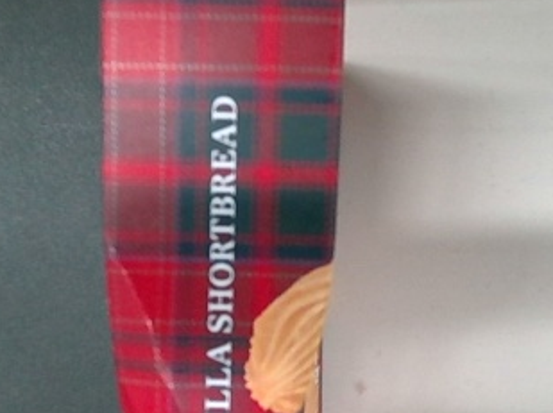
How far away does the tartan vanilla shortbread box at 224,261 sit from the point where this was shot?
11.6 cm

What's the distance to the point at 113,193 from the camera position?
11.6 cm

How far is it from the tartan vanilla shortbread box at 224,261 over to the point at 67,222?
11.8 cm

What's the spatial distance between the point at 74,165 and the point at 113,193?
11.0 cm

